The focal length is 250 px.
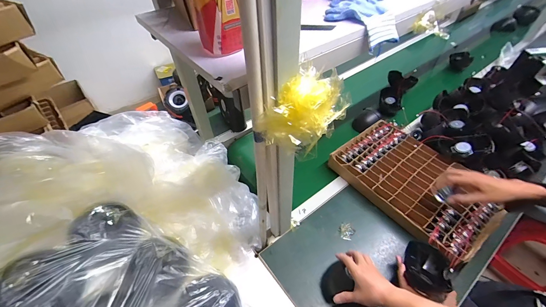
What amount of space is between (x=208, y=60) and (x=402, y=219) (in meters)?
0.658

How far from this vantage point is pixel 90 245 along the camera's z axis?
1.565 ft

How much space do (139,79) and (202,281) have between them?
229.8 cm

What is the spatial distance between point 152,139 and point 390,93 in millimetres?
971

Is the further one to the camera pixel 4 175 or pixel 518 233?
pixel 518 233

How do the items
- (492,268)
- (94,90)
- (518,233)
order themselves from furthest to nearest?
(94,90) → (492,268) → (518,233)

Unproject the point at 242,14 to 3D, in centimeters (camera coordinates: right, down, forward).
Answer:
(-3.4, -15.4, 27.1)

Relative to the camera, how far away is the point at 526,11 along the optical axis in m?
1.765

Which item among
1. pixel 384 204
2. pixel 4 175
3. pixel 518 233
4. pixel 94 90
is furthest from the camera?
pixel 94 90

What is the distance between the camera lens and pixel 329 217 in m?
0.750

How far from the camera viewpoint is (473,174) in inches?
24.07

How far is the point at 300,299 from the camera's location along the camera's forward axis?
60.1 centimetres

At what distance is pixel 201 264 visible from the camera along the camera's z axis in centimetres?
55.0

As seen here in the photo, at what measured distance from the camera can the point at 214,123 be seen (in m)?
0.932

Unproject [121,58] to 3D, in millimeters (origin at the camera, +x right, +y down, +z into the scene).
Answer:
(-1344, -845, 2174)

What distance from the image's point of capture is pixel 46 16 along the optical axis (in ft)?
6.081

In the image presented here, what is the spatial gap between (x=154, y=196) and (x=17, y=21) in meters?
0.444

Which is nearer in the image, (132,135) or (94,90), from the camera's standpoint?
(132,135)

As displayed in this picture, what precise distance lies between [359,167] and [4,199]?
871mm

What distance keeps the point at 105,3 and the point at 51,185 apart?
214.1 cm

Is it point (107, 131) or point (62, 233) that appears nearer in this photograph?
point (62, 233)

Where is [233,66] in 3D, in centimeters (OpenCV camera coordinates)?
(-6.2, -13.6, 38.5)

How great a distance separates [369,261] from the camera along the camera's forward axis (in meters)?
0.556
